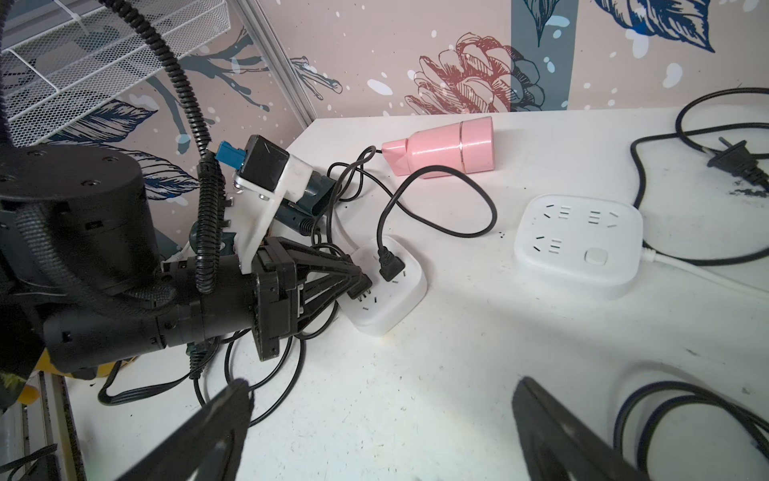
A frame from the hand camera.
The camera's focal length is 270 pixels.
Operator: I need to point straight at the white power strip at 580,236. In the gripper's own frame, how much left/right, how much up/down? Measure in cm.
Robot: 18.7 centimeters to the right / 2.6 centimeters down
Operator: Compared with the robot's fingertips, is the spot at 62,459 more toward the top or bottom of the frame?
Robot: bottom
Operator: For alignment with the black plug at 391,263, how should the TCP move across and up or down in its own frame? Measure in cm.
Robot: 0.7 centimeters to the right / 7.0 centimeters down
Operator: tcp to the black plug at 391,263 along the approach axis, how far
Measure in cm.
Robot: ~19.5 centimeters
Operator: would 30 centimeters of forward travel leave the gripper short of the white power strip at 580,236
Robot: no
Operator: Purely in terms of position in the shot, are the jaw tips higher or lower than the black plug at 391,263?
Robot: lower
